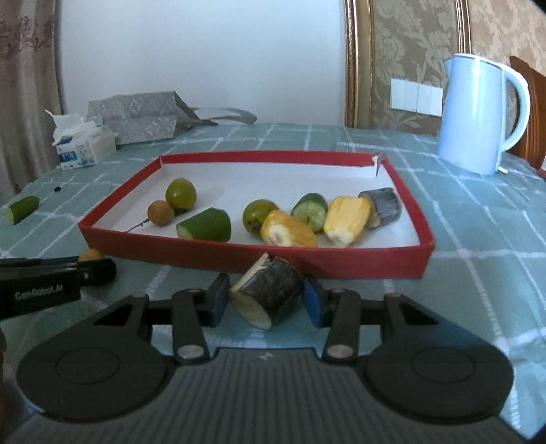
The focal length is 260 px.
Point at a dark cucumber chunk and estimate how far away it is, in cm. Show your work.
Position in the image: (211, 224)
Endpoints: (180, 222), (231, 226)
Size in the image = √((231 - 180)² + (226 - 222)²) = 51 px
Physical size ≈ 4.1 cm
Depth = focal length · physical size / size in the image = 260 · 4.1 / 51 = 20.9 cm
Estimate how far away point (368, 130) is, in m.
0.575
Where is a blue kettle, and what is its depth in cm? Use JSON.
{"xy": [473, 141], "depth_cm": 34.6}
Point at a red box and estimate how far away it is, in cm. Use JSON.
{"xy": [230, 179], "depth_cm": 32.5}
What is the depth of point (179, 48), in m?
0.694
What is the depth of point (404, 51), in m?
0.519
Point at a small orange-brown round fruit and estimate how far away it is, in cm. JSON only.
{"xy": [160, 211], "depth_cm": 23.7}
